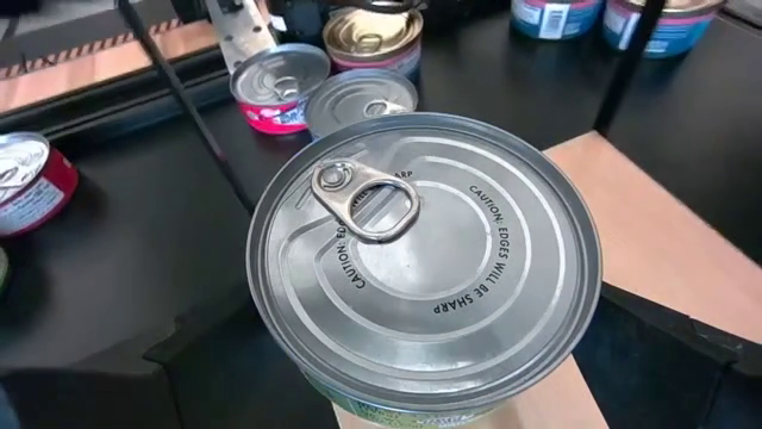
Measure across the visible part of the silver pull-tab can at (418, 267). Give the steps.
Real span ≈ 7.9 cm
Edges: (300, 367), (548, 159)
Span in the image = √((548 - 300)² + (367 - 159)²) = 324 px
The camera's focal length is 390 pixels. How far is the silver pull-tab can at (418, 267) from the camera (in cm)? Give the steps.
Distance from the camera = focal length × real span / span in the image = 390 × 7.9 / 324 = 9.5 cm
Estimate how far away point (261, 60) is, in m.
0.34
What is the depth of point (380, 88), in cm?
29.9
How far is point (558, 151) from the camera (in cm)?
22.4
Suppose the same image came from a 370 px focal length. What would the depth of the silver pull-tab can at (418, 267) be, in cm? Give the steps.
Distance from the camera = focal length × real span / span in the image = 370 × 7.9 / 324 = 9.0 cm
